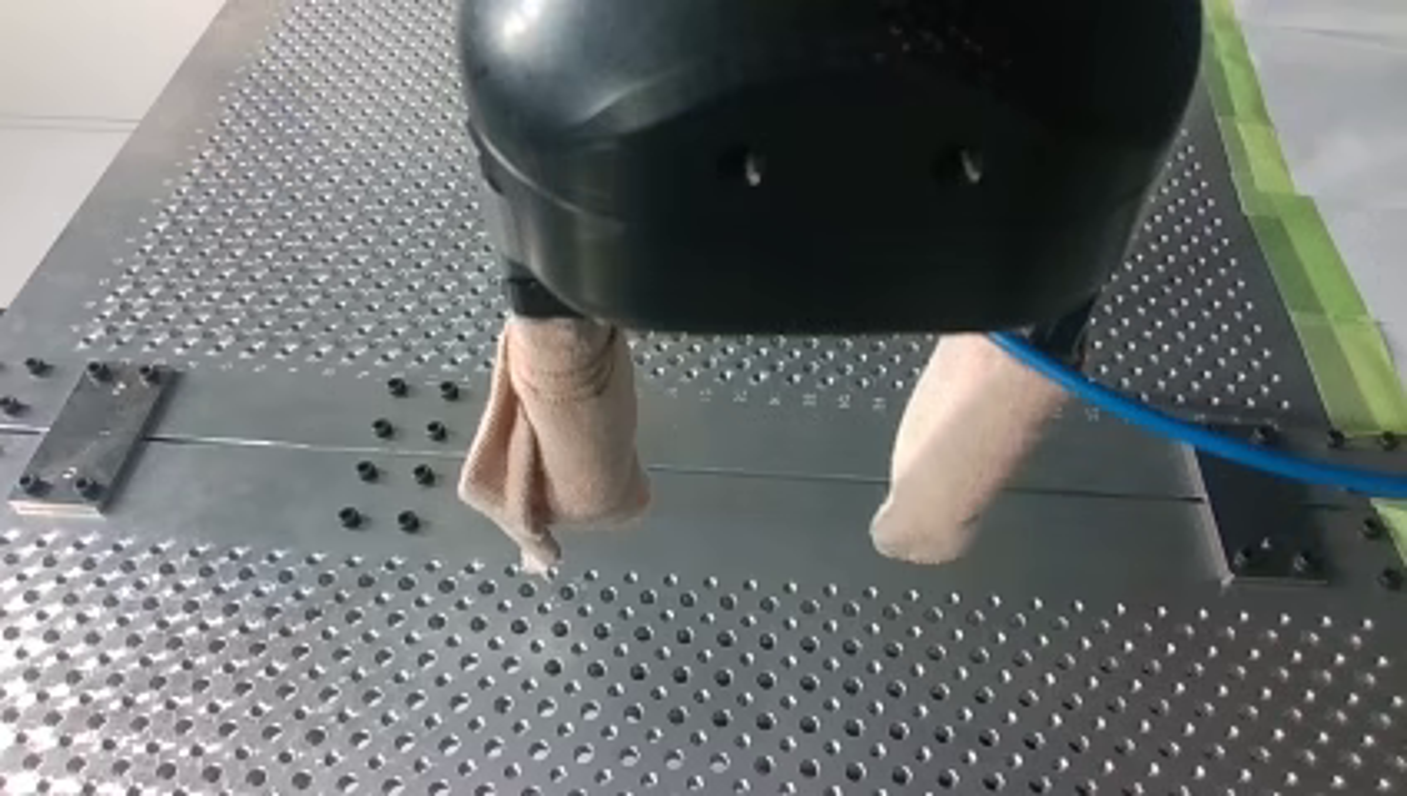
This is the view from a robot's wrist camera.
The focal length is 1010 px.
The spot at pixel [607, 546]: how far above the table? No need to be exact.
around 0 inches
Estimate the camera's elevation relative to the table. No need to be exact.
around 17 inches
